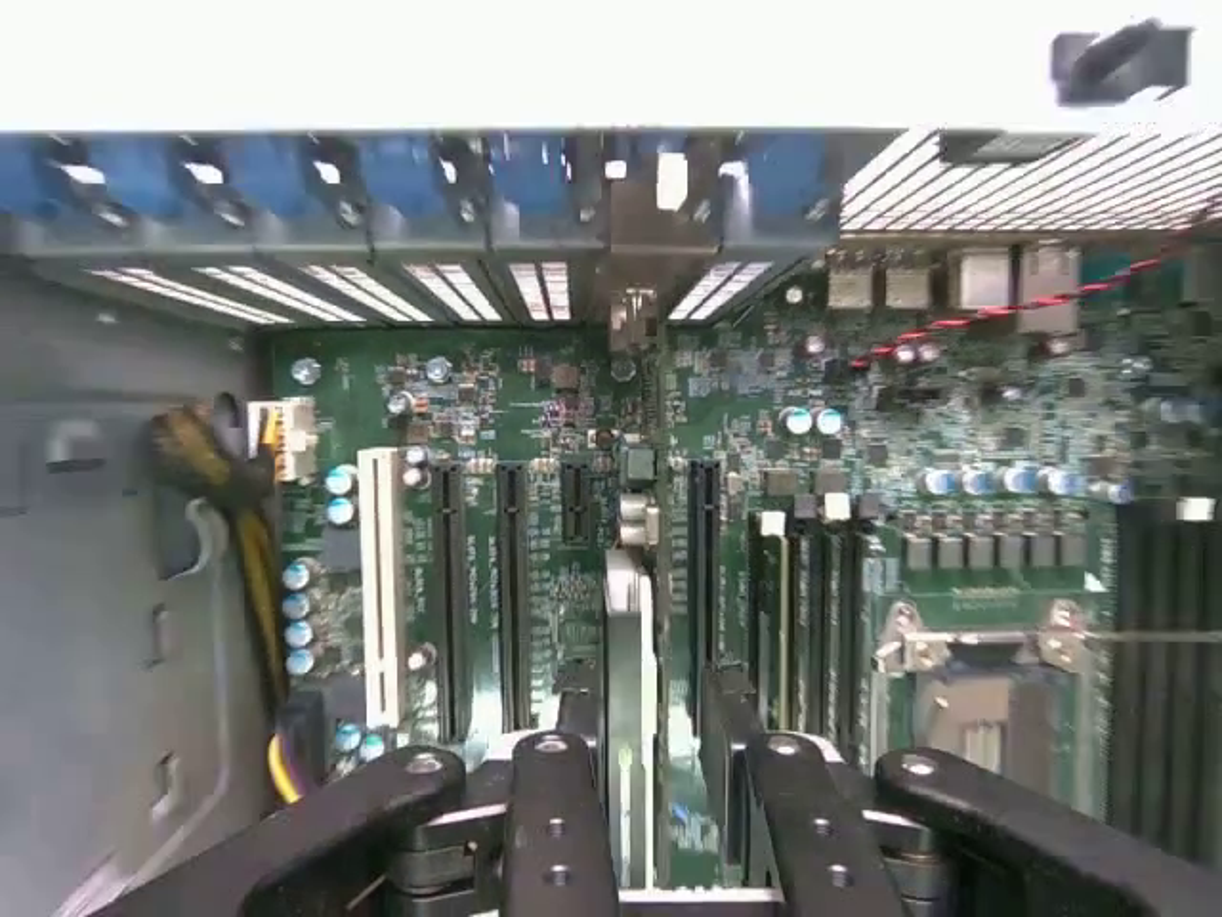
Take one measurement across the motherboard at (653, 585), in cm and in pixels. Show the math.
Real span ≈ 27.4 cm
Opposite edges: (285, 639), (1116, 518)
Apparent span = √((1116 - 285)² + (639 - 518)²) = 840 px
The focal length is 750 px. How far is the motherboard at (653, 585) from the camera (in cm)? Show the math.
Depth = focal length × real span / apparent span = 750 × 27.4 / 840 = 24.5 cm
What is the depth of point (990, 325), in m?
0.232
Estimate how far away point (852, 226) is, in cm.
20.0
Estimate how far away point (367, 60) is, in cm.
8.9
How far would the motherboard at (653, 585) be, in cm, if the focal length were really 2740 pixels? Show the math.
Depth = focal length × real span / apparent span = 2740 × 27.4 / 840 = 89.4 cm
